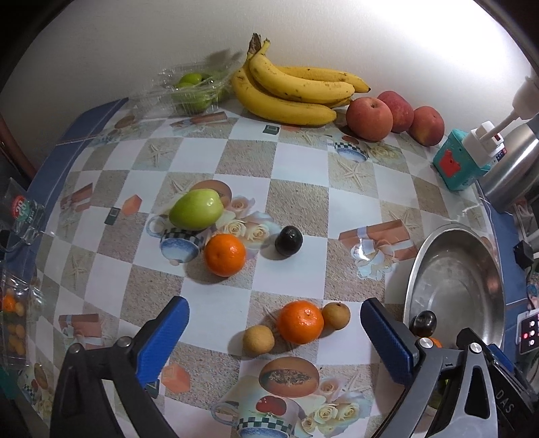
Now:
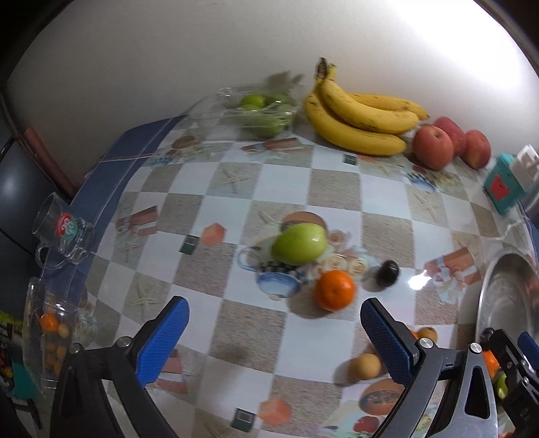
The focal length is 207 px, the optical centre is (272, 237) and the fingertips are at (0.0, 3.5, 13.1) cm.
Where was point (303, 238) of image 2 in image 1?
[195, 203]
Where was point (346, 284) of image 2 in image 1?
[232, 248]
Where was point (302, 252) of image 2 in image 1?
[194, 217]
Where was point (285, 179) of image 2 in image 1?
[201, 150]
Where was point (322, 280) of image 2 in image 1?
[208, 243]
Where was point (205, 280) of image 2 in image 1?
[120, 247]
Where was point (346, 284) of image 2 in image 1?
[233, 247]
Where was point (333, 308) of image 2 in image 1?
[220, 272]
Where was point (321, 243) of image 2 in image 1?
[214, 208]
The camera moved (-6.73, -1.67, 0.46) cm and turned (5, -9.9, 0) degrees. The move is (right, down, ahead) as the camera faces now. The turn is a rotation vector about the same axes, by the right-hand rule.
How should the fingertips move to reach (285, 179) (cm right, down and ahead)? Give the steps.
Match in image 1: (201, 150)
Lens distortion: too large to triangulate
Depth ≈ 26.4 cm
Right of the camera ≈ 1.7 cm
Down from the camera ≈ -7.6 cm
From the fingertips = (right, down, depth) − fingertips = (1.7, -7.6, 26.4) − (0.0, 3.5, 13.1) = (1.7, -11.1, 13.3) cm
Between the fingers? no
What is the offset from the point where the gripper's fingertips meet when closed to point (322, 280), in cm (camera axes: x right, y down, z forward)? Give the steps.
Match in image 1: (208, 243)
Lens distortion: small
Without the rotation = (208, 243) rotated by (-5, 9.9, 0) degrees = (245, 261)
Shift in x = 245 − 322 = -77 px
Pixels from centre = 245 − 272 = -27 px
Depth = (focal length × move right − pixels from centre × move ahead) / shift = (207 × (-6.73) − (-27) × 0.46) / (-77) = (-1393.11 − (-12.42)) / (-77) = -1380.69 / (-77) = 17.9 cm
Right of the camera ≈ 4.4 cm
Down from the camera ≈ 3.9 cm
From the fingertips = (right, down, depth) − fingertips = (4.4, 3.9, 17.9) − (0.0, 3.5, 13.1) = (4.4, 0.4, 4.8) cm
Between the fingers? no
